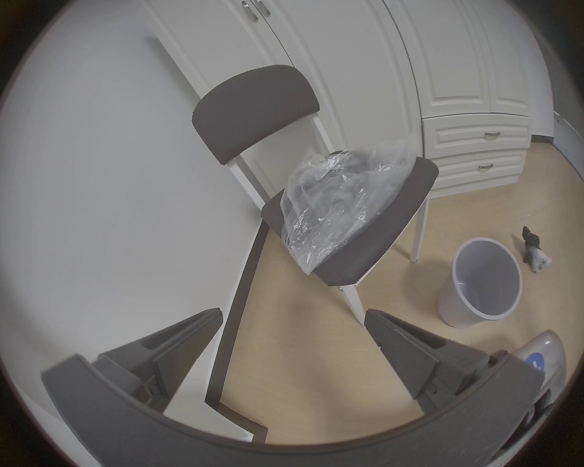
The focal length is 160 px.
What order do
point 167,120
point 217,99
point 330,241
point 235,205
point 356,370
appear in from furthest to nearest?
point 235,205 → point 167,120 → point 356,370 → point 217,99 → point 330,241

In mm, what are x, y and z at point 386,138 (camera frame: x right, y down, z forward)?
(383, -388, 517)

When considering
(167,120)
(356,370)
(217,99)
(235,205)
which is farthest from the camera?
(235,205)

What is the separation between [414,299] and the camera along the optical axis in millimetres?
465

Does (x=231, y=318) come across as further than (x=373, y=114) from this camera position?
Yes

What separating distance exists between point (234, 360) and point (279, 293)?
410 mm

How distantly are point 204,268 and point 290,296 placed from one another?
0.42 metres

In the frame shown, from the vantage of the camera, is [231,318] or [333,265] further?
[231,318]

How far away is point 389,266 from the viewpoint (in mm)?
593

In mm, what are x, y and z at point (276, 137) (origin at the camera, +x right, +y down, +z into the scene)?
(-63, -411, 604)

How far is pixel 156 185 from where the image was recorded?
49.9 centimetres

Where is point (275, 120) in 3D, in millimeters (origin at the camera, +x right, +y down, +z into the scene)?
(-48, -334, 403)

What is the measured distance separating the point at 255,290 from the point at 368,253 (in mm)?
760

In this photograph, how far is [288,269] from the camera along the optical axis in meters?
0.84

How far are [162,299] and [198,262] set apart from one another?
220 mm

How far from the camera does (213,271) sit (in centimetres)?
69.1

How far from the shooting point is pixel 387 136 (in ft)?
1.68

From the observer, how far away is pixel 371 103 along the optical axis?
43.2cm

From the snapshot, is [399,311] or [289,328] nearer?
[399,311]

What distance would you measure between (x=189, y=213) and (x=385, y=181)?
73.5cm

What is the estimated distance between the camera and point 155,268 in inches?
18.10

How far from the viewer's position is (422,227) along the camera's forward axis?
0.41 m

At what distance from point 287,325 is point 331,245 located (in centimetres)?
57.6
